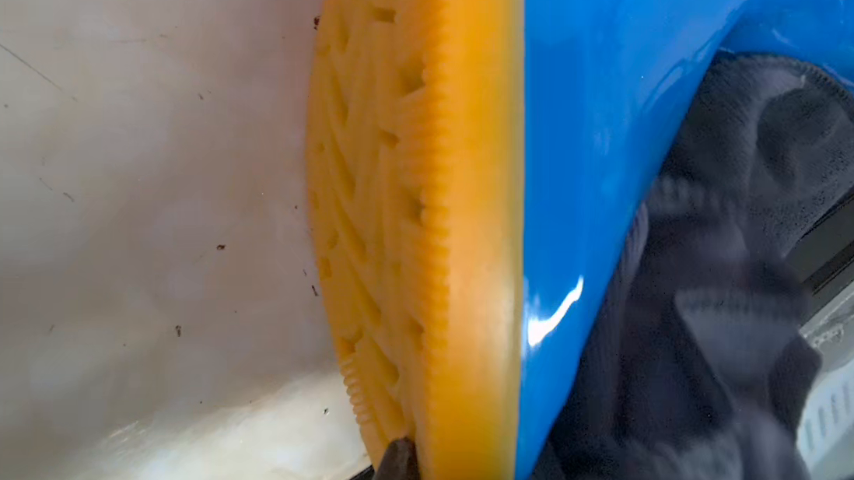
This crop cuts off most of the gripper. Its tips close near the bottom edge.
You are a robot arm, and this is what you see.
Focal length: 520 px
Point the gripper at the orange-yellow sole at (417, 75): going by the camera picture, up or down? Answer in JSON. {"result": "up"}
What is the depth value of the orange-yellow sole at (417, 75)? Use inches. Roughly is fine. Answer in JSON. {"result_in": 3}
